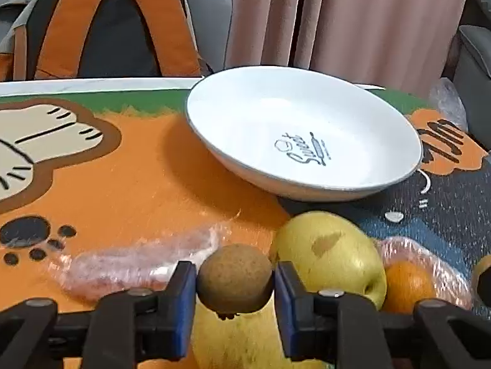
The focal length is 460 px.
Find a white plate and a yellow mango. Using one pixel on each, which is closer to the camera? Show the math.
White plate: at (243, 115), depth ≈ 42.3 cm
Yellow mango: at (243, 361), depth ≈ 18.2 cm
Comparison: 18.2 < 42.3
Closer: yellow mango
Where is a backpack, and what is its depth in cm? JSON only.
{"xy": [106, 27], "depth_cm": 68.2}
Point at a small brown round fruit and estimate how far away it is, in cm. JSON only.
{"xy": [234, 281], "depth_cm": 13.4}
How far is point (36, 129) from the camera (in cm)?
38.8
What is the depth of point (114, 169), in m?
0.357
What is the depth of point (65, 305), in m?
0.244
